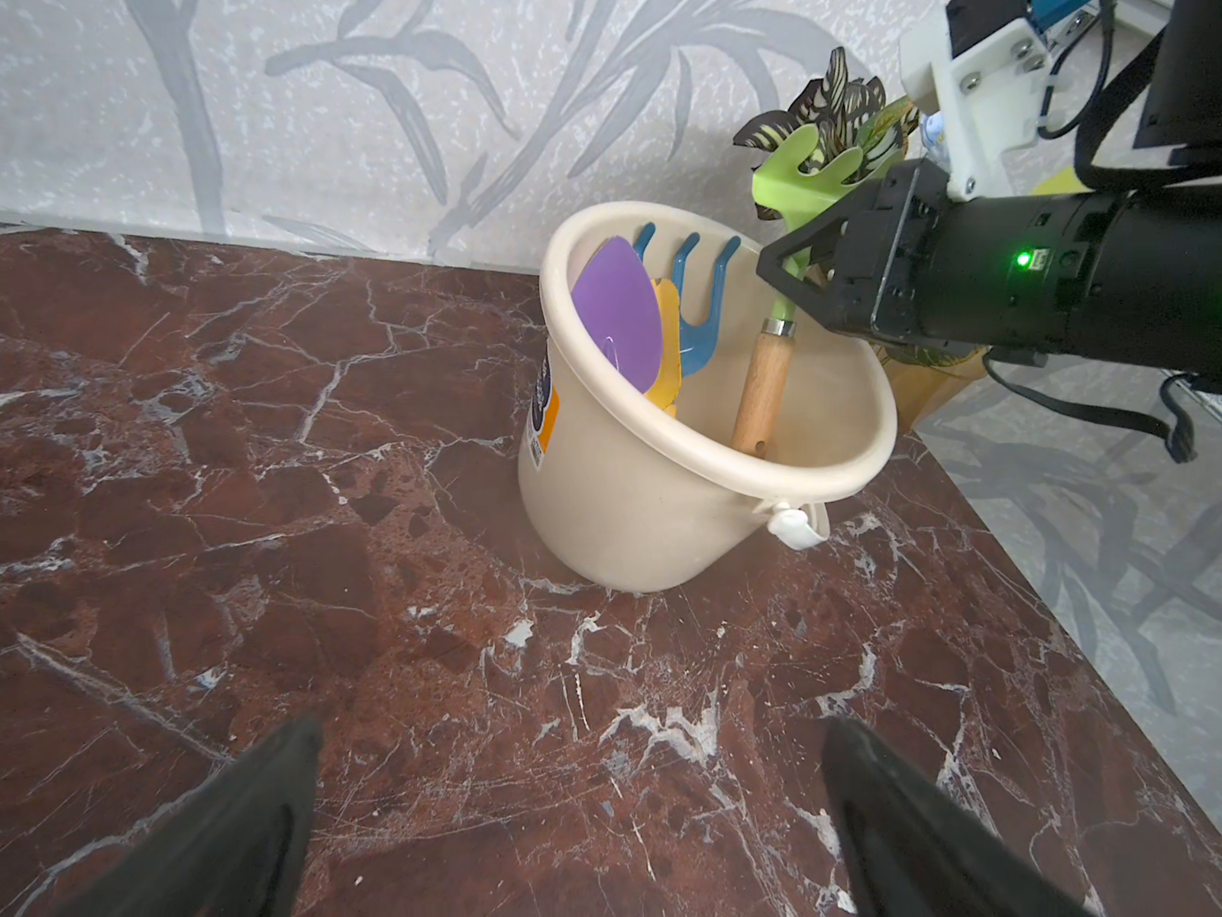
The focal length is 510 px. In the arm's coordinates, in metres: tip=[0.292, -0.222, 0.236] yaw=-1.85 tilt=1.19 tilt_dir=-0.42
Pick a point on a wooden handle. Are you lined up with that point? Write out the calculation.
Wooden handle: at (755, 422)
Going straight down, the gripper lands at: (420, 855)
Error right in the image: about 0.161 m
Error up in the image: about 0.206 m
Image right, in the arm's axes = (cos(yaw), sin(yaw)) = (cos(-1.85), sin(-1.85)) = (-0.276, -0.961)
Image up, in the arm's axes = (-sin(yaw), cos(yaw)) = (0.961, -0.276)
Move = error right * image right + error up * image up = 0.161 * (-0.276, -0.961) + 0.206 * (0.961, -0.276) = (0.154, -0.212) m
New position = tip + move = (0.292, -0.222) + (0.154, -0.212) = (0.446, -0.434) m
Length of the move = sqrt(0.154^2 + (-0.212)^2) = 0.262 m
Lined up (within 0.02 m)? 0.262 >= 0.02, so no
